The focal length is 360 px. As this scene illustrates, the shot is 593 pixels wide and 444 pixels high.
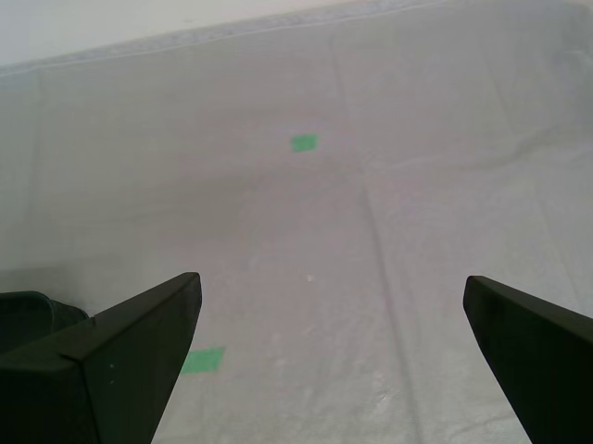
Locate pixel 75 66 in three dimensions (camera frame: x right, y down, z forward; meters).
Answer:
(-0.289, -0.202, 0.450)

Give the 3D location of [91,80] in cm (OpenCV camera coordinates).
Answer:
(-26.4, -18.1, 44.2)

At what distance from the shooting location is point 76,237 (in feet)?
1.226

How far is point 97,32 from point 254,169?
0.270 m

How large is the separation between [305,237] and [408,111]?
18.8 centimetres

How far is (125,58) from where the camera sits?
450mm

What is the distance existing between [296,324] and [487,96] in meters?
0.330

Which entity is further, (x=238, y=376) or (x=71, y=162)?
(x=71, y=162)

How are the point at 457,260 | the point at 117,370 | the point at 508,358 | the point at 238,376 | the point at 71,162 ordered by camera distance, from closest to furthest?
the point at 117,370
the point at 508,358
the point at 238,376
the point at 457,260
the point at 71,162

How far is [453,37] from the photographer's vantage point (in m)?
0.436

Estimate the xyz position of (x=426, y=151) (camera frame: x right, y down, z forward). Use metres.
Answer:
(0.133, -0.080, 0.387)

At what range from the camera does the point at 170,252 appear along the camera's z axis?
36.3cm

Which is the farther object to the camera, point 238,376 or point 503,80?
point 503,80

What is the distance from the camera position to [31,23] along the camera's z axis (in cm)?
40.8

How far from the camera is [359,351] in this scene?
324mm

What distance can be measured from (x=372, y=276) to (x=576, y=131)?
279 millimetres

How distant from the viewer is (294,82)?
425 millimetres

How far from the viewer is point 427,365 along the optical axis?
0.319 meters

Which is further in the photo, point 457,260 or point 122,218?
point 122,218

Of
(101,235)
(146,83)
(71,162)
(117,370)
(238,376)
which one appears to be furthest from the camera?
(146,83)

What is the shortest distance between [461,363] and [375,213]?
0.160m

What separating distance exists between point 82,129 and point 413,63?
0.400 meters

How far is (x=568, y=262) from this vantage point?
344 mm
